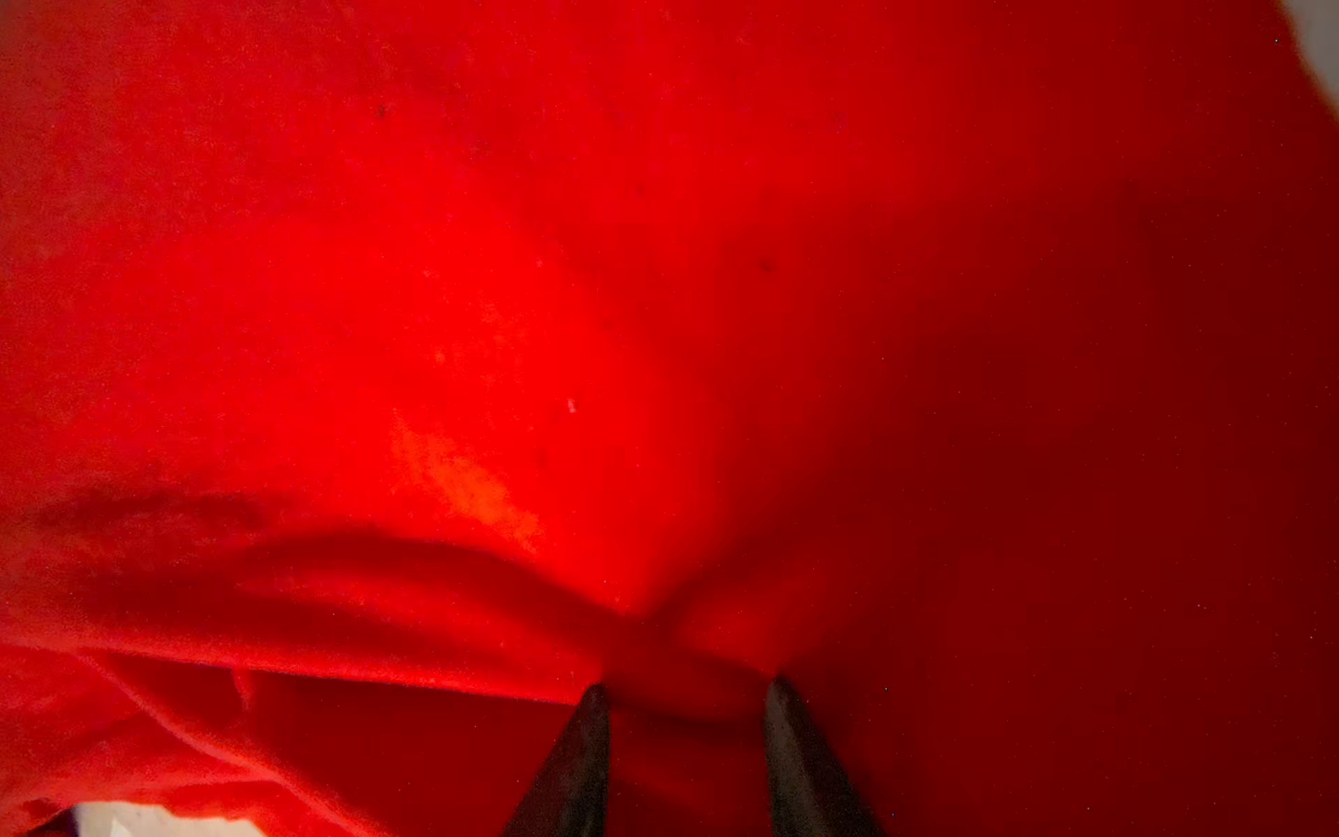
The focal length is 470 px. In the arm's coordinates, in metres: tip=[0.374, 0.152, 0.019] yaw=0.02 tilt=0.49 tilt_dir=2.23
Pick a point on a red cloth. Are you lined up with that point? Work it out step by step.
Red cloth: pixel (676, 350)
Spot straight below the gripper: (679, 693)
Offset right in the picture ≈ 0.001 m
Offset up in the picture ≈ 0.065 m
Picture right, in the arm's axes = (cos(yaw), sin(yaw)) = (cos(0.02), sin(0.02)) = (1.000, 0.020)
Picture up, in the arm's axes = (-sin(yaw), cos(yaw)) = (-0.020, 1.000)
Move = offset right × picture right + offset up × picture up = 0.001 × (1.000, 0.020) + 0.065 × (-0.020, 1.000) = (0.000, 0.065) m
Target = tip + move = (0.374, 0.152) + (0.000, 0.065) = (0.374, 0.217) m
Length of the move = √(0.000² + 0.065²) = 0.065 m
Lined up (within 0.02 m)? 0.065 ≥ 0.02, so no
